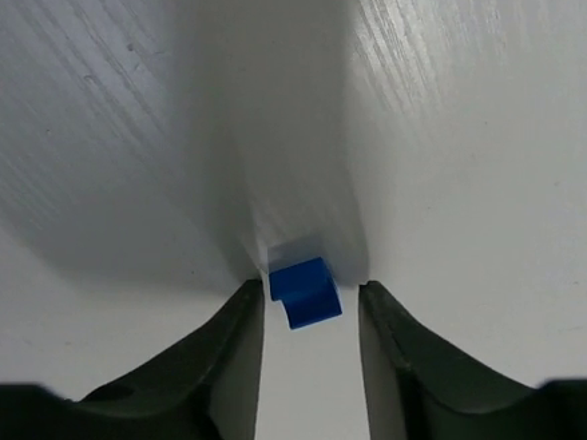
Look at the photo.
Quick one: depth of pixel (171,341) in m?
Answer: 0.161
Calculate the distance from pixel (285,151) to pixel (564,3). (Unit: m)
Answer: 0.065
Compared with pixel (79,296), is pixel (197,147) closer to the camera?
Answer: Yes
